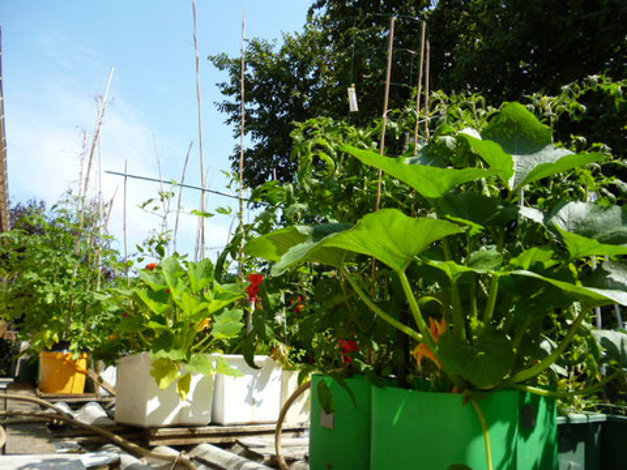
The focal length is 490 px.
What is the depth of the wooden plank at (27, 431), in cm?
165.0
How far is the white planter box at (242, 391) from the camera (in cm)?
197.3
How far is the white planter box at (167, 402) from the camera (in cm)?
185.6
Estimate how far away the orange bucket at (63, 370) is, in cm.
285.5
